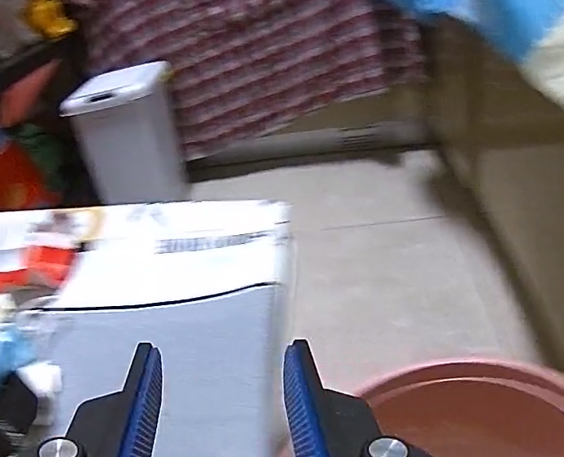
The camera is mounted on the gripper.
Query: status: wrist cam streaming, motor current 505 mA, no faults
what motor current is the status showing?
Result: The motor current is 505 mA.
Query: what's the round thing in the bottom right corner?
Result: It's a pink plastic basin or tub.
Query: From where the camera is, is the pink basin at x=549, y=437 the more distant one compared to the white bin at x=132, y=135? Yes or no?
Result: No.
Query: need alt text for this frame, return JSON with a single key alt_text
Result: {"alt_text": "Gripper fingers over a grey and white surface, with a white bin, a checked cloth and a pink basin around a pale floor"}
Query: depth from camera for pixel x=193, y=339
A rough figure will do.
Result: It's roughly 0.34 m from the lens.
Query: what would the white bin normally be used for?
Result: It's normally used for holding rubbish.
